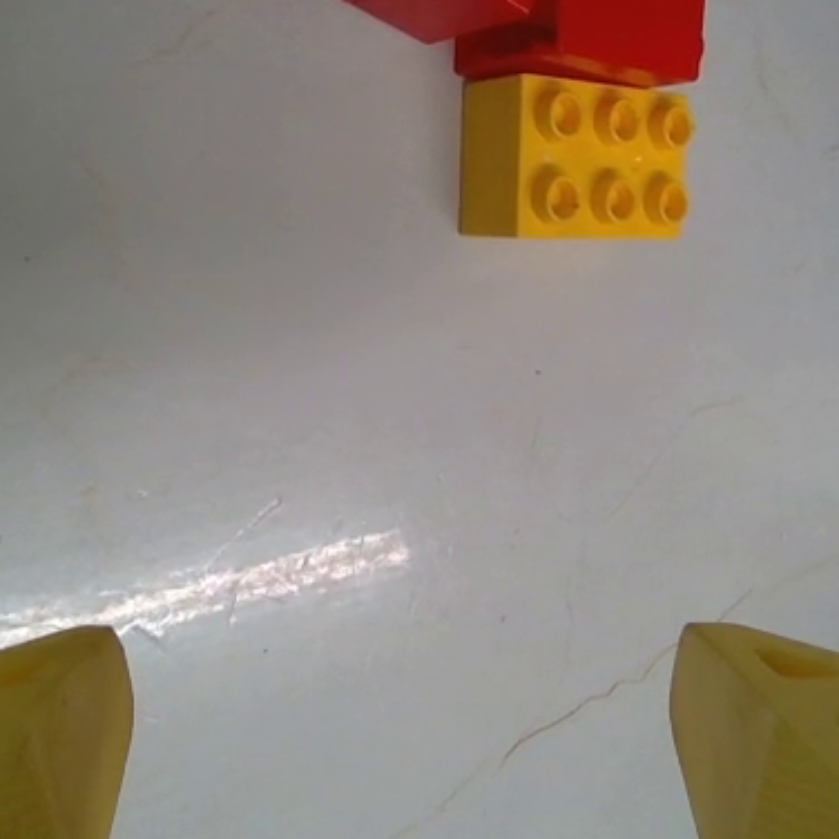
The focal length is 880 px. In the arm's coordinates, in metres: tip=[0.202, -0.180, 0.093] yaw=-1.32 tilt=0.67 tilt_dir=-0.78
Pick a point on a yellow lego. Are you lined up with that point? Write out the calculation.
Yellow lego: at (574, 157)
Going straight down, the gripper lands at: (157, 499)
Error right in the picture: about 0.081 m
Error up in the picture: about 0.062 m
Picture right, in the arm's axes = (cos(yaw), sin(yaw)) = (cos(-1.32), sin(-1.32)) = (0.248, -0.969)
Picture up, in the arm's axes = (-sin(yaw), cos(yaw)) = (0.969, 0.248)
Move = error right * picture right + error up * picture up = 0.081 * (0.248, -0.969) + 0.062 * (0.969, 0.248) = (0.080, -0.063) m
Target = tip + move = (0.202, -0.180) + (0.080, -0.063) = (0.282, -0.243) m
Length of the move = sqrt(0.080^2 + (-0.063)^2) = 0.102 m
Lined up (within 0.02 m)? 0.102 >= 0.02, so no
